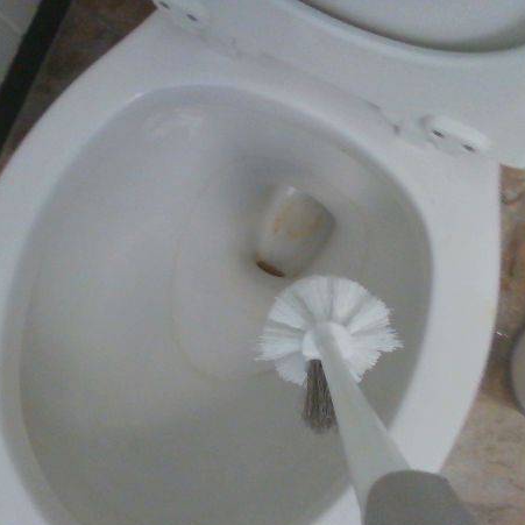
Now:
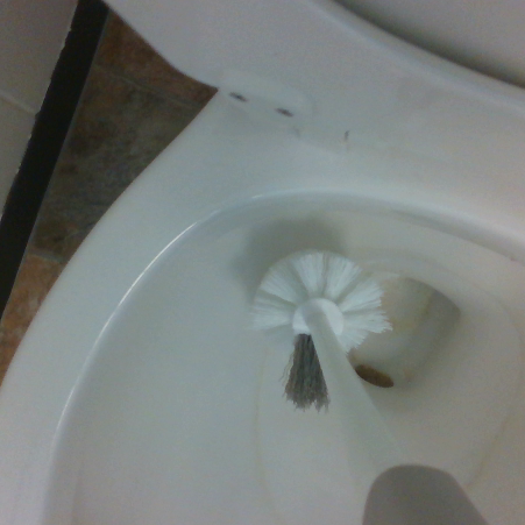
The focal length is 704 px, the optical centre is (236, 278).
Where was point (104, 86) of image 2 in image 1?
[80, 21]
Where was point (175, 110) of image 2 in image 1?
hidden
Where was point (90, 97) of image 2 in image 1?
[68, 28]
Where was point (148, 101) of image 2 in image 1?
[115, 37]
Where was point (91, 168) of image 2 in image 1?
[63, 86]
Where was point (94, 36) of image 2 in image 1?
out of view
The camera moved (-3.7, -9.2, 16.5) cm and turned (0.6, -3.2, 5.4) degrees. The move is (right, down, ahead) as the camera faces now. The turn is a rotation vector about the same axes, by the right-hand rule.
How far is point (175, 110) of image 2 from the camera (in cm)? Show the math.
In image 1: hidden, so can't triangulate
Depth by eye ≈ 68.0 cm
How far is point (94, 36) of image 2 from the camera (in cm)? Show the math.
In image 1: out of view, so can't triangulate
Depth by eye ≈ 68.3 cm
